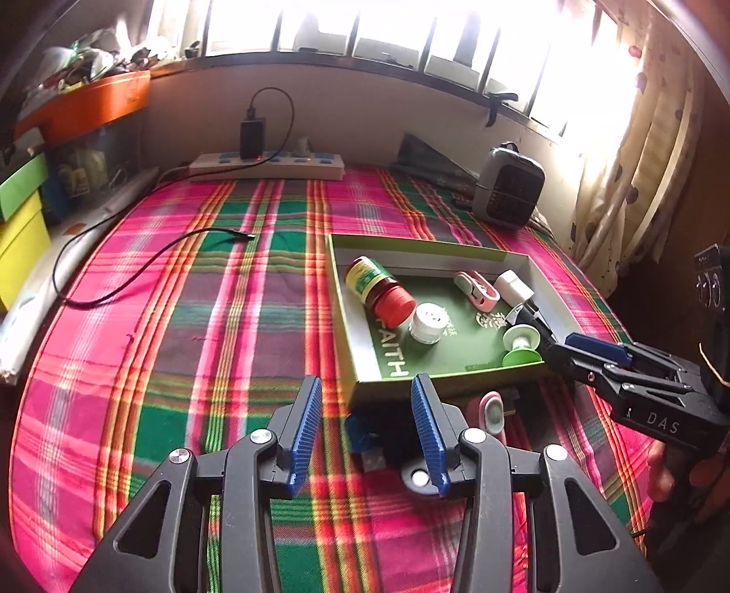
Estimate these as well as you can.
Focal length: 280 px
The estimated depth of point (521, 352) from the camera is 18.9 centimeters.
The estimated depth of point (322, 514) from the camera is 12.1 centimeters.
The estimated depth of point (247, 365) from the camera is 17.5 centimeters.
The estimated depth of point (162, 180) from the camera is 35.2 centimeters.
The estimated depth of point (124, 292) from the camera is 18.8 centimeters.
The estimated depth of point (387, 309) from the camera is 20.4 centimeters.
